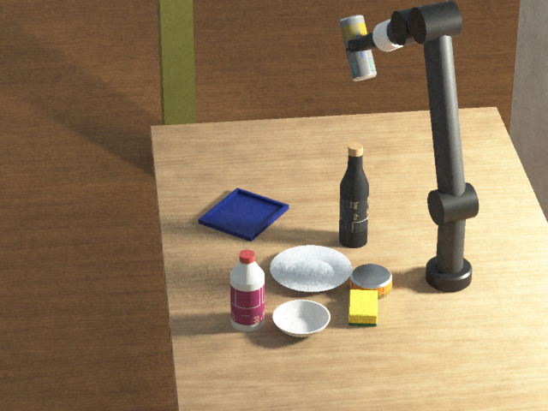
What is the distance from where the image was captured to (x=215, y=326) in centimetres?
343.9

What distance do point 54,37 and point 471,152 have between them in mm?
2510

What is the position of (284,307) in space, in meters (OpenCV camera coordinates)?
(0.021, 0.201, 3.455)

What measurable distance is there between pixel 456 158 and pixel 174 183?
0.74 m

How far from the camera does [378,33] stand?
141.71 inches

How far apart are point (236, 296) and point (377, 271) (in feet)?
1.05

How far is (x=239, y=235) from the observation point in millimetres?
3702

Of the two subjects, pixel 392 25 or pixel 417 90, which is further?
pixel 417 90

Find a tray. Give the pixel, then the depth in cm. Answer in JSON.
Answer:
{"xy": [243, 214], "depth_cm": 377.7}

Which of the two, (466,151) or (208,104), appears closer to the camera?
(466,151)

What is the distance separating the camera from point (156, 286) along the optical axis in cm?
486.1

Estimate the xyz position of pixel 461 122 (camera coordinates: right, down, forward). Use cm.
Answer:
(44.1, -19.6, 412.0)

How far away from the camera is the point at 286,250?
11.938 feet

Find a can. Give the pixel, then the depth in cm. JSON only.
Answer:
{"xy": [372, 279], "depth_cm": 351.3}

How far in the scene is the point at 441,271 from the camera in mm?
3535

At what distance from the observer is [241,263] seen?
3.37 metres

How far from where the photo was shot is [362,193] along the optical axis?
360.2 centimetres

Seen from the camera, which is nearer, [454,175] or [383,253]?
[454,175]

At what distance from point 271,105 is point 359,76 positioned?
2.02 m
